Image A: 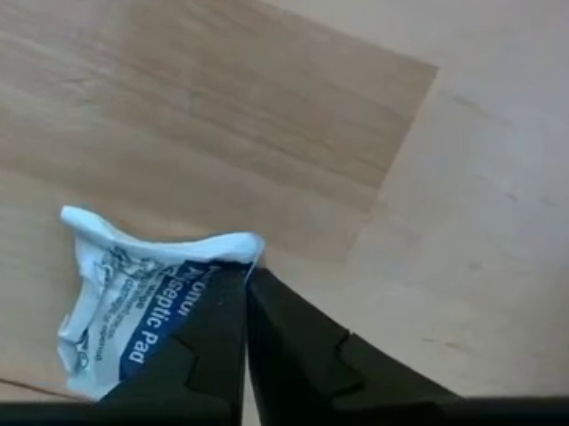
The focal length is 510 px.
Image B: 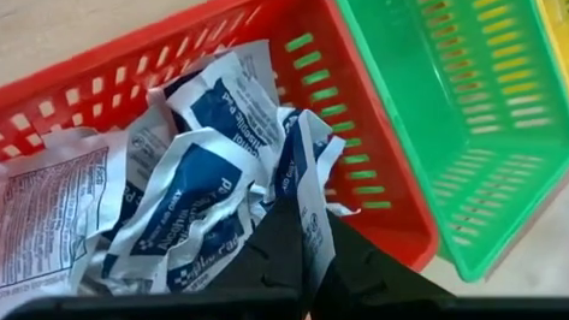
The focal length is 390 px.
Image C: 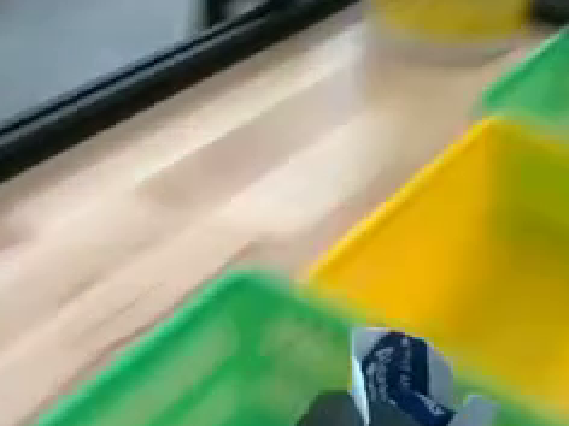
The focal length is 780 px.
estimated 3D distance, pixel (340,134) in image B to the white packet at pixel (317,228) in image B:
7.1 centimetres
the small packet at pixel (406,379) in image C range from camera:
12.0 centimetres
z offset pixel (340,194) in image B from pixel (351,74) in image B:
3.4 centimetres
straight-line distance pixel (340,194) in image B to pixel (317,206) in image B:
8.0 centimetres
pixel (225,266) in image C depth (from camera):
35.5 centimetres
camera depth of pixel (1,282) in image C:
34.1 centimetres
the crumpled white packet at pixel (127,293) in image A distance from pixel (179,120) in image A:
3.6 centimetres
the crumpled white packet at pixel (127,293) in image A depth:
9.7 centimetres
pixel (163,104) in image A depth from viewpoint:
8.4 centimetres
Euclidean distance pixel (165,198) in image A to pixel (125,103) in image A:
1.8 centimetres
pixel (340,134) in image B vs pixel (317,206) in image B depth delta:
6.1 centimetres
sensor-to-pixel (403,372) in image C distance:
12.1 centimetres
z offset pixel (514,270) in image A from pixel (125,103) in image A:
3.0 centimetres
